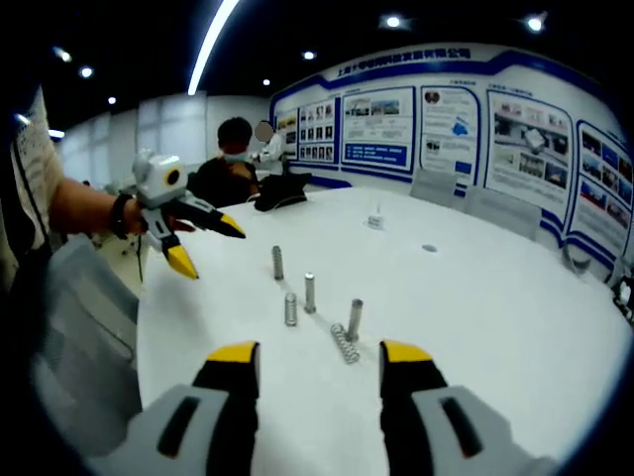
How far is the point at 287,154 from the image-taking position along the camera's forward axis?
4010 mm

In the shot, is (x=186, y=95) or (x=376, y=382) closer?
(x=376, y=382)

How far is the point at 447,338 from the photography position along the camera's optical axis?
0.703ft

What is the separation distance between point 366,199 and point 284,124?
385.0 centimetres

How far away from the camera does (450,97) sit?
1.396m

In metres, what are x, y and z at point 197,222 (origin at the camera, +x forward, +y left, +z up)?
(0.278, 0.188, 0.035)

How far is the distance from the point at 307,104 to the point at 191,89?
243.0 centimetres

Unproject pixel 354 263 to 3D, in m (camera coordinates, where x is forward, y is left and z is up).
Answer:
(0.396, -0.064, -0.034)

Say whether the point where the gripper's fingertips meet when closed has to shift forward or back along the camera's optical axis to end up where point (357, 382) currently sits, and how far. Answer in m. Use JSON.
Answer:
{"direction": "forward", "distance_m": 0.049}

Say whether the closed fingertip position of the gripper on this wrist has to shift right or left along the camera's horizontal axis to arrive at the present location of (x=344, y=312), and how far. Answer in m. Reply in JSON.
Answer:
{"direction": "right", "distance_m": 0.028}

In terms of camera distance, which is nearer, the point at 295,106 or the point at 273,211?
the point at 273,211

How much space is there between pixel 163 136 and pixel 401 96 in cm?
431.5

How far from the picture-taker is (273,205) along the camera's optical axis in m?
0.737

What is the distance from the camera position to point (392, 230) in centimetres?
56.0

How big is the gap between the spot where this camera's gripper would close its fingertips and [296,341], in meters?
0.115

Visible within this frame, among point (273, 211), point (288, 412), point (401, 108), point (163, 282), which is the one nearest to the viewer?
point (288, 412)

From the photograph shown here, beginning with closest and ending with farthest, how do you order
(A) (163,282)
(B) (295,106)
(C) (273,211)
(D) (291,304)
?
(D) (291,304), (A) (163,282), (C) (273,211), (B) (295,106)

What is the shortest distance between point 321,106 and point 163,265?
3446mm

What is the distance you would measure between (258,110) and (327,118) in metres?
2.262

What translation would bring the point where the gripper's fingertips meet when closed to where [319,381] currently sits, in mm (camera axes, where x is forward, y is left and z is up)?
(51, 5, -73)

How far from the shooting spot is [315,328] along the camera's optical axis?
244 mm

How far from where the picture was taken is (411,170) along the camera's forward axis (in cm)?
209.7

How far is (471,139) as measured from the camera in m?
1.416

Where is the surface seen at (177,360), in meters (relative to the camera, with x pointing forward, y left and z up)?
(0.172, 0.165, -0.132)

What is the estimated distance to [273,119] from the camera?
13.479 feet

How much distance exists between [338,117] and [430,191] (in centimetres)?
184.9

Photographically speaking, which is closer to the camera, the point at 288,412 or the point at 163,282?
the point at 288,412
